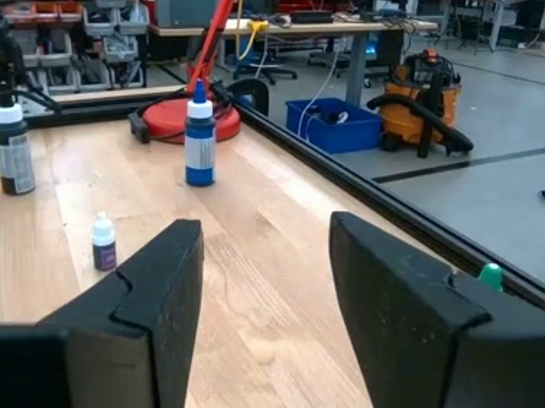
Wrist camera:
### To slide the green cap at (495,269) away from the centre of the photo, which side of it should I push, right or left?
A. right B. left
B.

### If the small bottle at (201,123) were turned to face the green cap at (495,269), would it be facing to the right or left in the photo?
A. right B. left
A.

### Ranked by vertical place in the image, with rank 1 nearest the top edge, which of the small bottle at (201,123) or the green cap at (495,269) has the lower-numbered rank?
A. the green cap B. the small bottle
B.

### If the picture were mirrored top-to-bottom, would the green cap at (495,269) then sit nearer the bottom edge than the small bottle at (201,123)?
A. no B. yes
A.

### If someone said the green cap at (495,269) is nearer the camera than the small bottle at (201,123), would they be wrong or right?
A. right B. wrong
A.

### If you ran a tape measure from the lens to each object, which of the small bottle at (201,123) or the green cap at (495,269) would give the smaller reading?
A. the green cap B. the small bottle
A.

